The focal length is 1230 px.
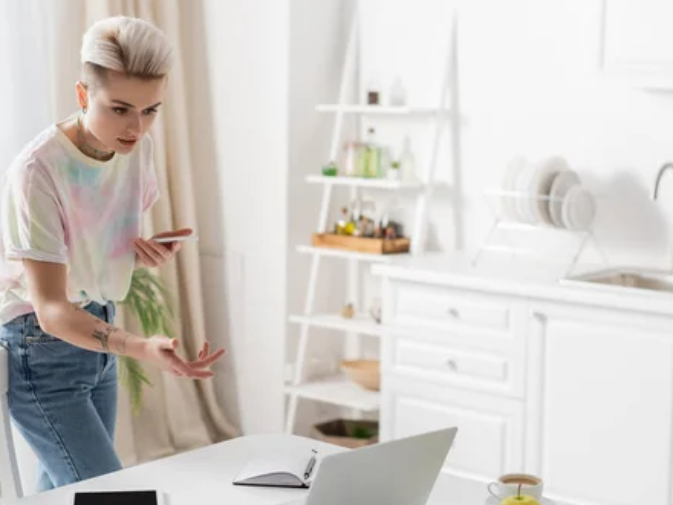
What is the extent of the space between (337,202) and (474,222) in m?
0.61

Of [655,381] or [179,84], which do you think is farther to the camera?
[179,84]

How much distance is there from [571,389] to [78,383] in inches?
65.0

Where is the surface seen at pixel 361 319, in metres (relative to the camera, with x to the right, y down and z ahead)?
(0.09, 0.25, 4.58)

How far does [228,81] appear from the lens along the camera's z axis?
183 inches

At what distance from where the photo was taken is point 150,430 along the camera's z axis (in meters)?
4.72

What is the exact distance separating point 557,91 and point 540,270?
0.61 meters

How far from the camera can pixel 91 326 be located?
2.32 m

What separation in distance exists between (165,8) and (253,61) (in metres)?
0.38

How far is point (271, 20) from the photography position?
450 centimetres

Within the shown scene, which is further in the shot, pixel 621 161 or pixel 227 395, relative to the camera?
pixel 227 395

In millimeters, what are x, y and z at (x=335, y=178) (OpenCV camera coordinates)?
(-3, -266, 4403)

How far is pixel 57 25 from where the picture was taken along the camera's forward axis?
168 inches

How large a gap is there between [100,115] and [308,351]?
2378 mm

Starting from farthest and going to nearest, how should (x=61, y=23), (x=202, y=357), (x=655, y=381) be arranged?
(x=61, y=23), (x=655, y=381), (x=202, y=357)

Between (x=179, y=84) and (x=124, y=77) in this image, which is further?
(x=179, y=84)

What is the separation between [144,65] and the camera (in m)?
2.31

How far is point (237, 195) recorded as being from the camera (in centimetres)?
468

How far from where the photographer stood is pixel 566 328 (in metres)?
3.58

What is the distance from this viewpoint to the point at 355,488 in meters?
1.86

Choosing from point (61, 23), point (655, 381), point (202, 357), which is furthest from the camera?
point (61, 23)

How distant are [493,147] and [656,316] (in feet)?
3.62

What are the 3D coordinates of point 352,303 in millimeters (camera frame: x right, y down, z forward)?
(62, 198, 4752)
